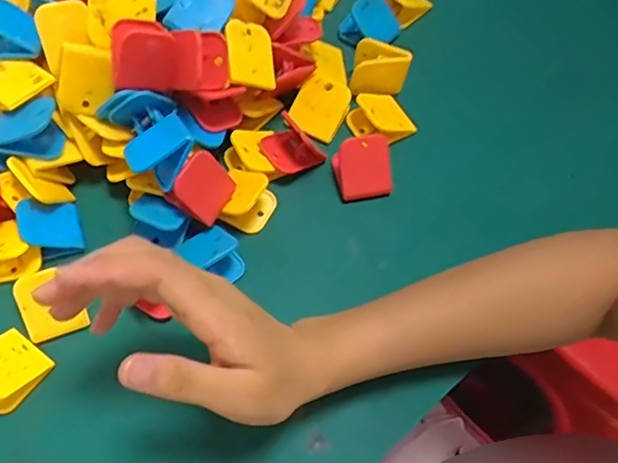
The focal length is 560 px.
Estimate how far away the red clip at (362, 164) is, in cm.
39.1
